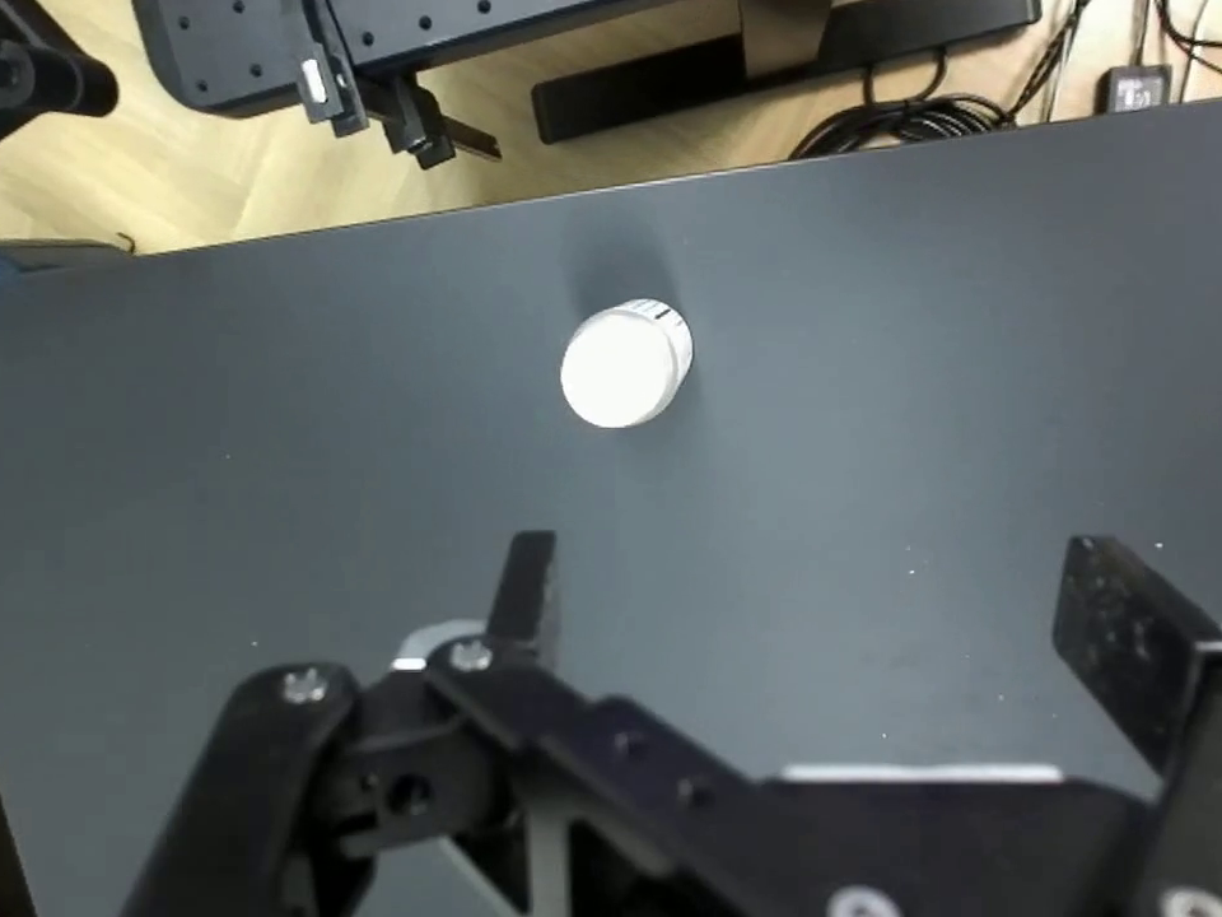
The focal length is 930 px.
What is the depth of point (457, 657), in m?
0.113
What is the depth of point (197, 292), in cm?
50.7
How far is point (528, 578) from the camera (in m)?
0.136
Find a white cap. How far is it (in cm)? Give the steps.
Position in the image: (626, 361)
Endpoints: (585, 322), (667, 404)
Apparent span = √((667 − 585)² + (404 − 322)²) = 116 px
Actual span ≈ 4.7 cm
Distance = focal length × actual span ÷ apparent span = 930 × 4.7 ÷ 116 = 37.7 cm
